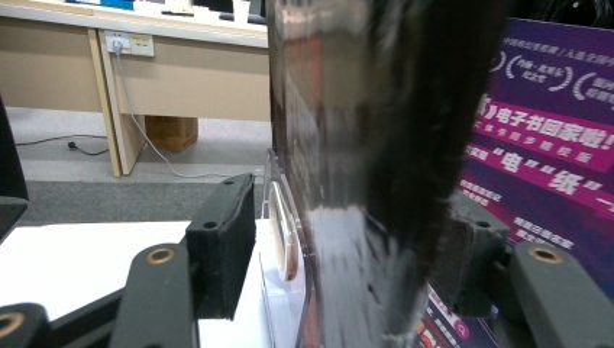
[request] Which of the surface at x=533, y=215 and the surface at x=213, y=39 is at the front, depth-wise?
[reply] It's the surface at x=533, y=215.
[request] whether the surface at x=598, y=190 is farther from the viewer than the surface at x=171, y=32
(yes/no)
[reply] no
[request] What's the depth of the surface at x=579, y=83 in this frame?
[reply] 6.5 in from the camera.
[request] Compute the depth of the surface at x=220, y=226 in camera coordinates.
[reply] 2.9 in.
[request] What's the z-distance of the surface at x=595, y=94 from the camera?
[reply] 6.3 in.
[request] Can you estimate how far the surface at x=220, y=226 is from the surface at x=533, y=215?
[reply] Approximately 7.6 in.
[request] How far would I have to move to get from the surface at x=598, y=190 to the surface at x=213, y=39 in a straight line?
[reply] ~53.6 in
